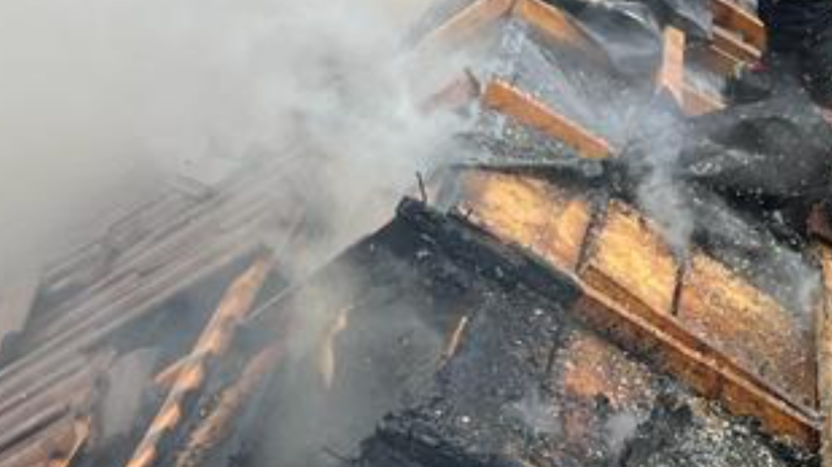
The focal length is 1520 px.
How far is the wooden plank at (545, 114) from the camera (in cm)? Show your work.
Endpoints: (477, 85), (613, 154)
Actual size ≈ 36.7 cm
Size in the image = √((613 - 477)² + (154 - 85)²) = 153 px
Distance from the camera = focal length × actual size / size in the image = 1520 × 36.7 / 153 = 364.6 cm
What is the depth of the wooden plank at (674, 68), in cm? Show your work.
Endpoints: (674, 27), (675, 104)
Actual size ≈ 22.9 cm
Size in the image = √((675 - 674)² + (104 - 27)²) = 77 px
Distance from the camera = focal length × actual size / size in the image = 1520 × 22.9 / 77 = 452.1 cm
